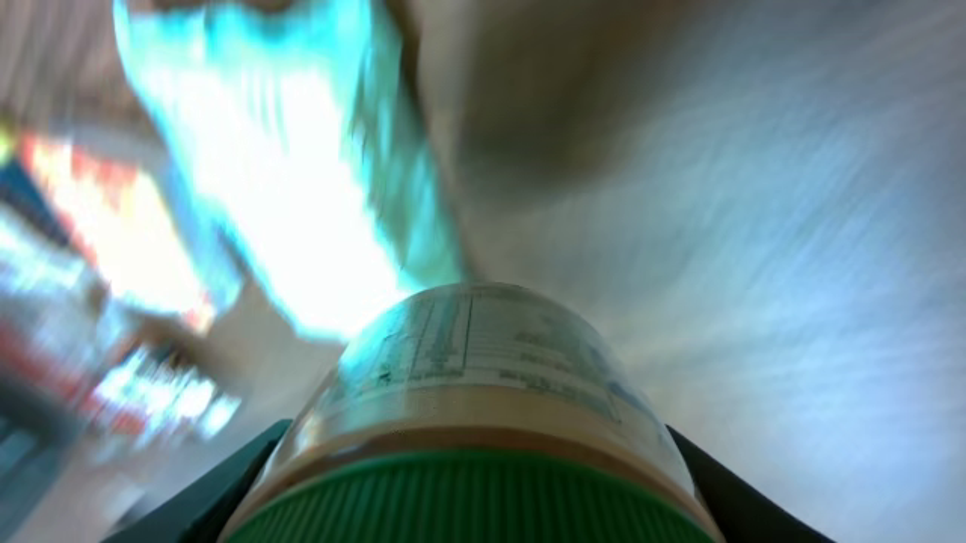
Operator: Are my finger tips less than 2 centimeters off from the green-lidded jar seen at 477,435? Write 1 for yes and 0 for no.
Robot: 0
